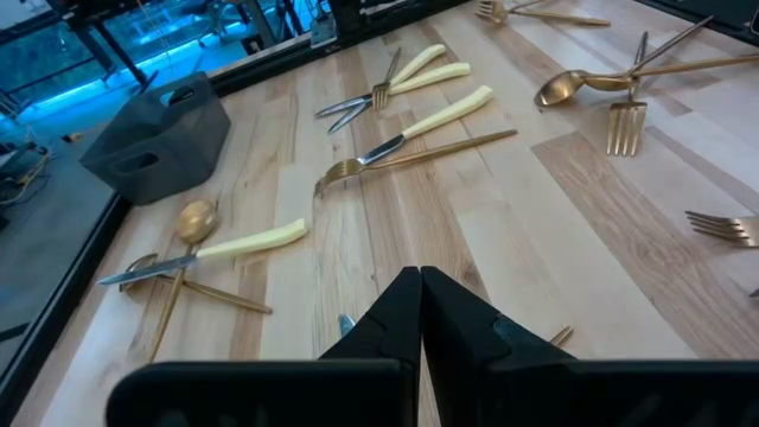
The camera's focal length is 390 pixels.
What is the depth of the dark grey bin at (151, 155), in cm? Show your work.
Actual size ≈ 19.4 cm
Edges: (90, 171), (227, 116)
Size in pixels = sqrt((227 - 90)^2 + (171 - 116)^2) = 148 px
Depth = focal length * actual size / size in pixels = 390 * 19.4 / 148 = 51.1 cm
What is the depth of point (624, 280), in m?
0.242
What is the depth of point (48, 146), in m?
3.588
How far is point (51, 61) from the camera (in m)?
3.915
